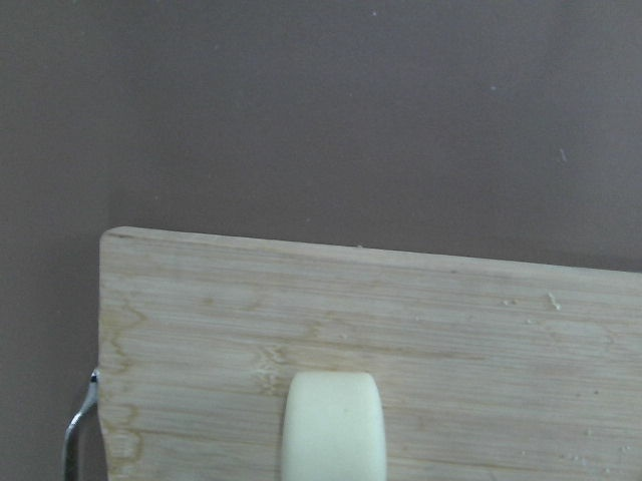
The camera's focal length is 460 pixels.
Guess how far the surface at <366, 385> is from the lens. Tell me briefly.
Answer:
176mm from the camera.
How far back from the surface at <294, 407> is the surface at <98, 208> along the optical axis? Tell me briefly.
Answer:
Around 35mm, I think.
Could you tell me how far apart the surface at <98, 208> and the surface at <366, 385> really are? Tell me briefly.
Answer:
About 137mm apart.
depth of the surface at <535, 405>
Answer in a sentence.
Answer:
The surface at <535, 405> sits about 194mm away.
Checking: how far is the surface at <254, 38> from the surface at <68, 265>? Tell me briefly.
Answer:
approx 129mm
